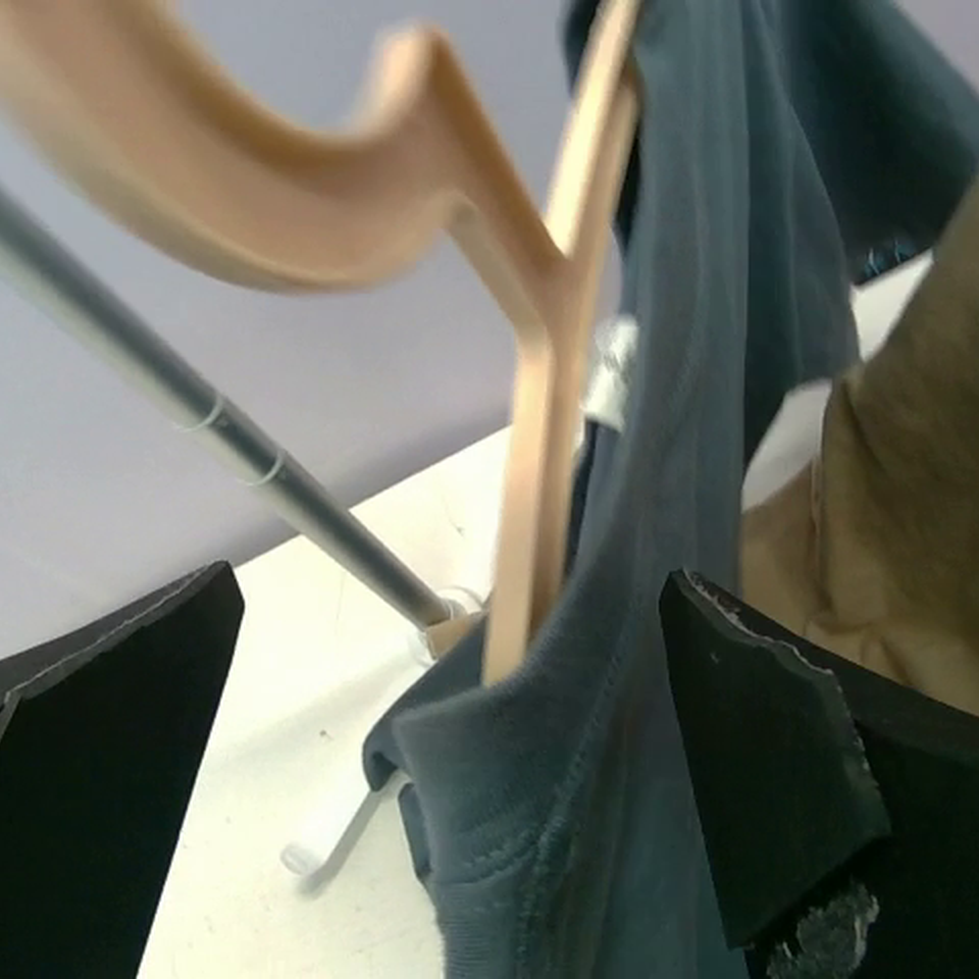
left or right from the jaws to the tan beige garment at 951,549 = right
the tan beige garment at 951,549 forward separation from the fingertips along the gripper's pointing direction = 12 centimetres
